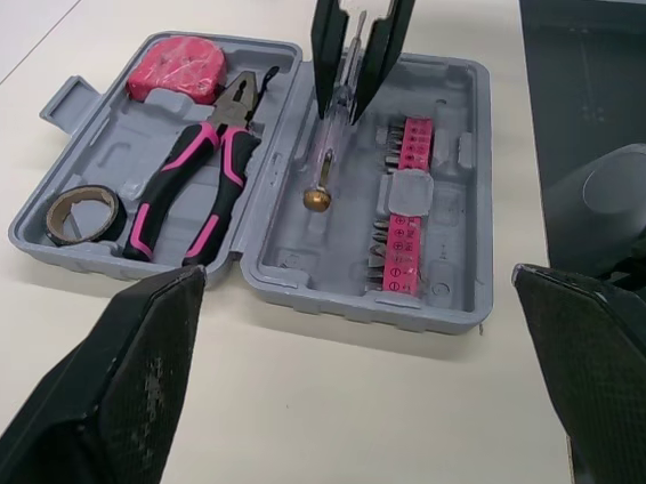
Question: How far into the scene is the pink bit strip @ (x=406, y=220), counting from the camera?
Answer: 23.1 cm.

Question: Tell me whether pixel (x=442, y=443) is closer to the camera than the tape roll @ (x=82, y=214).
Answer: Yep.

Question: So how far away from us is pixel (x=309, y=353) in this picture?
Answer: 21.7 cm.

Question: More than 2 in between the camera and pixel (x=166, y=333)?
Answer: Yep.

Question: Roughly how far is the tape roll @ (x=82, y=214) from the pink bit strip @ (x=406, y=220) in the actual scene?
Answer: 17.7 cm.

